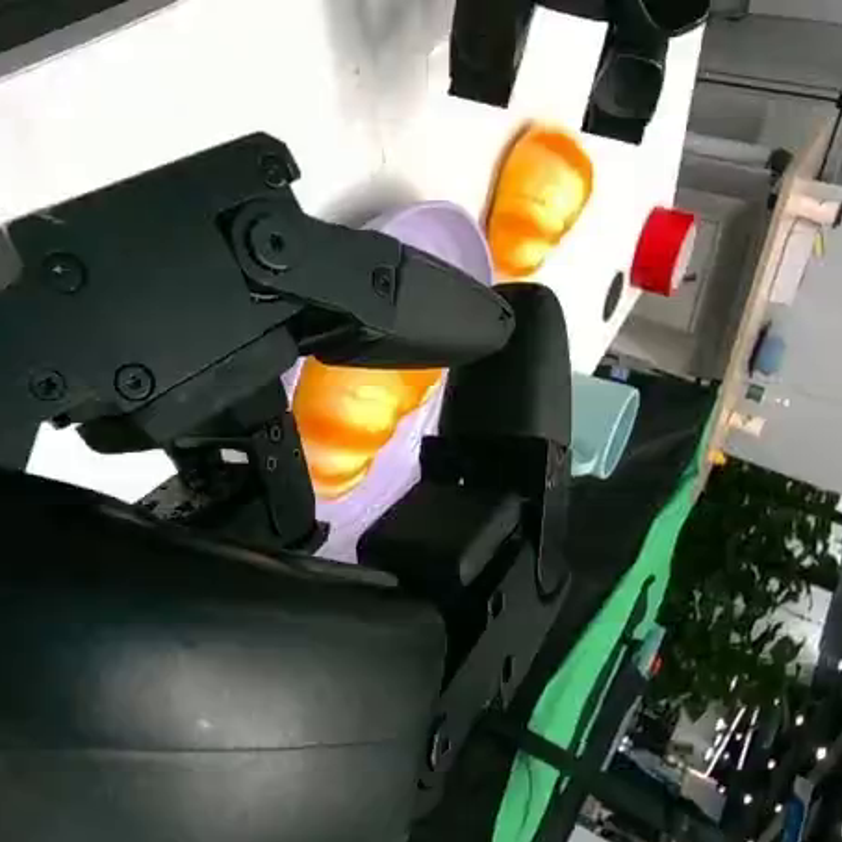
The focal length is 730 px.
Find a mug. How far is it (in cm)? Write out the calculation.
Pixel: (605, 427)
Edges: (601, 479), (607, 381)
Size in pixels = √((607 − 601)² + (479 − 381)²) = 98 px
Actual size ≈ 7.7 cm
Depth = focal length × actual size / size in pixels = 730 × 7.7 / 98 = 57.4 cm
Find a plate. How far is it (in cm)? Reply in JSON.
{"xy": [440, 230], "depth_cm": 38.0}
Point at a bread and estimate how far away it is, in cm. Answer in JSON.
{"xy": [349, 418], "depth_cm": 31.6}
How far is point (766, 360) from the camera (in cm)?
218.9
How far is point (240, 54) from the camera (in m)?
0.238
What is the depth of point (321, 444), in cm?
32.0
